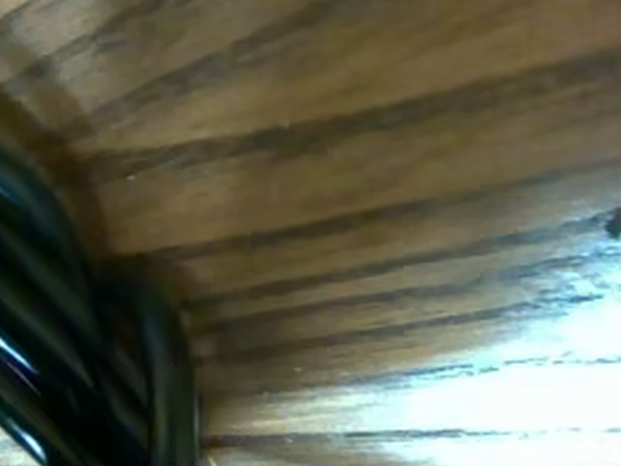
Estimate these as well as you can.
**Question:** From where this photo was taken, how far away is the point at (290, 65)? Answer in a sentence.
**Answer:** The point at (290, 65) lies at roughly 3.0 in from the camera.

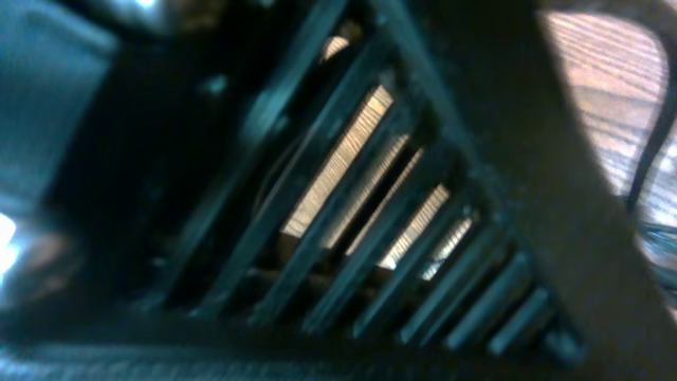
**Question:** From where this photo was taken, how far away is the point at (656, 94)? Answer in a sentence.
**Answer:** The point at (656, 94) lies at roughly 9.2 in from the camera.

